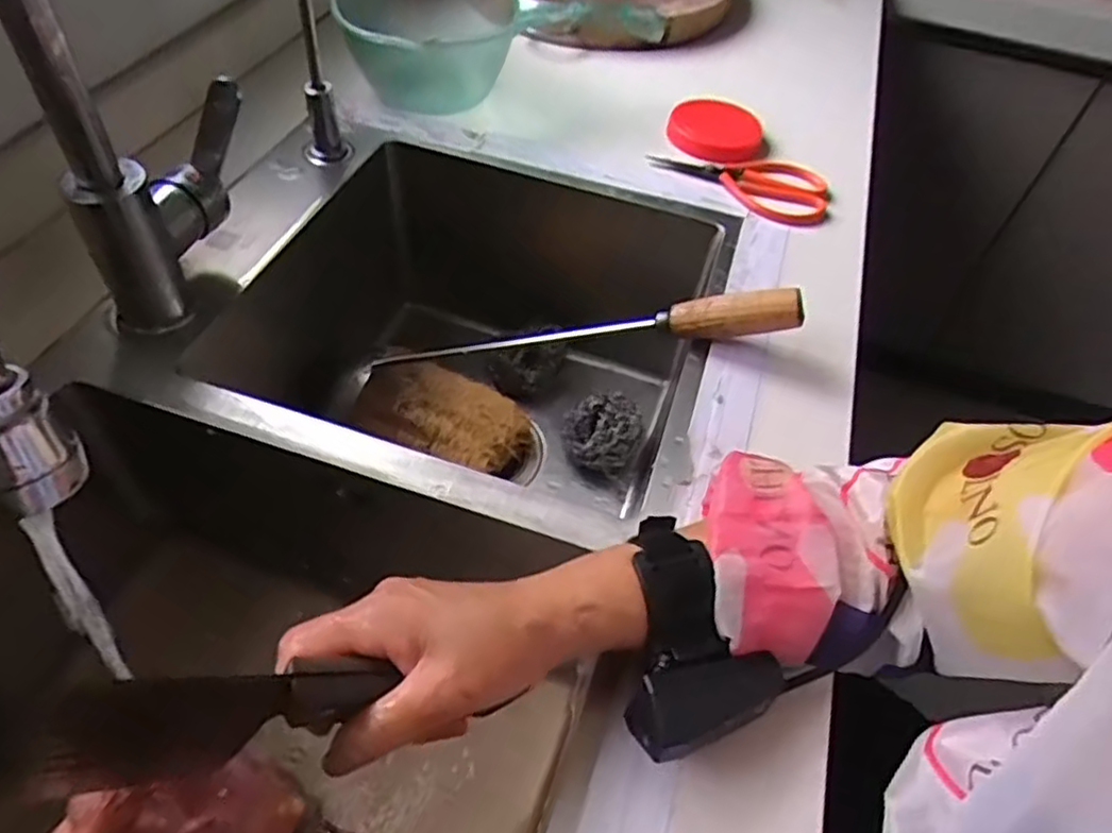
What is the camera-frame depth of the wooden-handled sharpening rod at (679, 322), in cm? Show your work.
Edge pixels: (369, 368), (803, 305)
Physical size parallel to the image plane ~ 33.2 cm
Apparent size = sqrt((803 - 369)**2 + (368 - 305)**2) = 439 px
Focal length ~ 730 px
Distance from the camera = focal length * physical size / apparent size = 730 * 33.2 / 439 = 55.2 cm
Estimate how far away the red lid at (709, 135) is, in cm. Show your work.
Edge pixels: (667, 120), (764, 141)
Physical size parallel to the image plane ~ 9.4 cm
Apparent size = sqrt((764 - 667)**2 + (141 - 120)**2) = 99 px
Distance from the camera = focal length * physical size / apparent size = 730 * 9.4 / 99 = 69.3 cm
